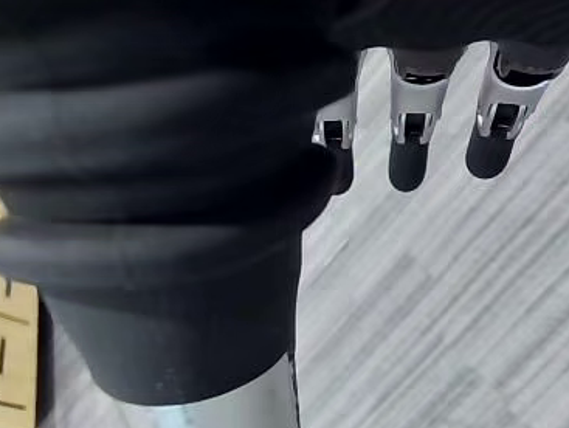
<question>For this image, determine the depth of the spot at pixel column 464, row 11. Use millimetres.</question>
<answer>68</answer>
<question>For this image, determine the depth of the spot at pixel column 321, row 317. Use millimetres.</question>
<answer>919</answer>
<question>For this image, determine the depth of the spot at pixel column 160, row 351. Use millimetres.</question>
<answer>68</answer>
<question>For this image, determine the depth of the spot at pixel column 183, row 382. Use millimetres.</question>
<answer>70</answer>
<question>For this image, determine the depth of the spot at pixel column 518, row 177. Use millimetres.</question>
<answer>755</answer>
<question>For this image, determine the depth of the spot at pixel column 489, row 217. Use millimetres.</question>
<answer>755</answer>
